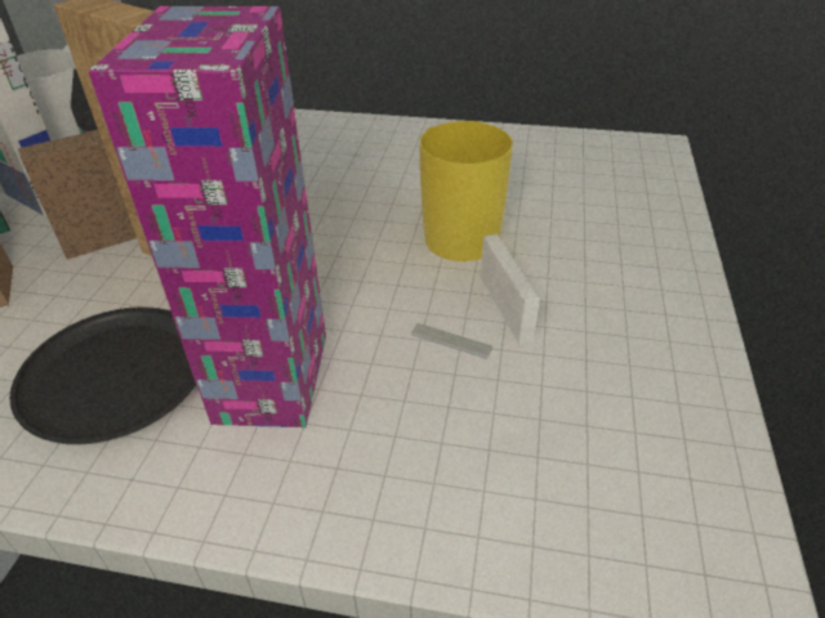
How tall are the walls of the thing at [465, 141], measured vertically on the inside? 9.2 centimeters
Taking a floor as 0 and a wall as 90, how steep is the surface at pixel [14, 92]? 90 deg
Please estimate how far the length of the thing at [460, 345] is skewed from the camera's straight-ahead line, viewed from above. 64 deg
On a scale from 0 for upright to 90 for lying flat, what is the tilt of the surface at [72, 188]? 0 deg
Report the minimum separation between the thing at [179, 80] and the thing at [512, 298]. 13.5 centimeters
